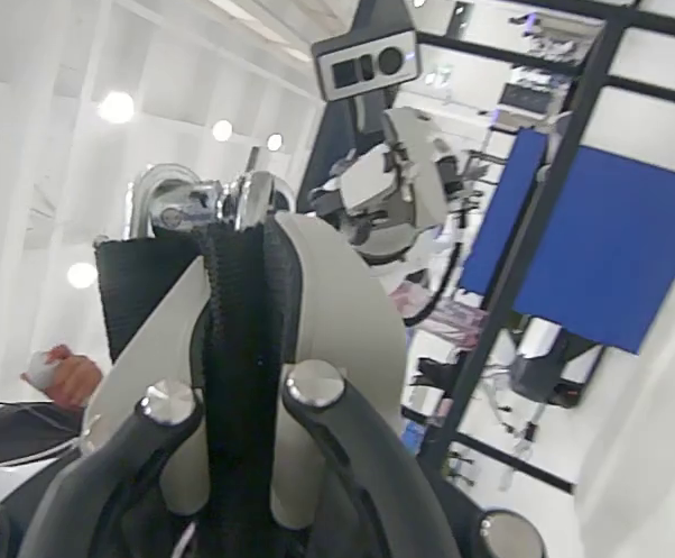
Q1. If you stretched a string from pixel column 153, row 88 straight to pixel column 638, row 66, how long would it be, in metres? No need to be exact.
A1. about 3.56 m

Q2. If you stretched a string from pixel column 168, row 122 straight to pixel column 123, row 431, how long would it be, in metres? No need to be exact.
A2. about 5.04 m

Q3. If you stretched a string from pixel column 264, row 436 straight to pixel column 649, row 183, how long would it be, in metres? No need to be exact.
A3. about 1.58 m

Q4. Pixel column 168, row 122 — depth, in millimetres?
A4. about 4670 mm

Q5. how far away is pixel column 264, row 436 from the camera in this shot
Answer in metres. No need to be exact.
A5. about 0.10 m

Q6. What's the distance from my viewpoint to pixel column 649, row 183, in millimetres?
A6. about 1432 mm

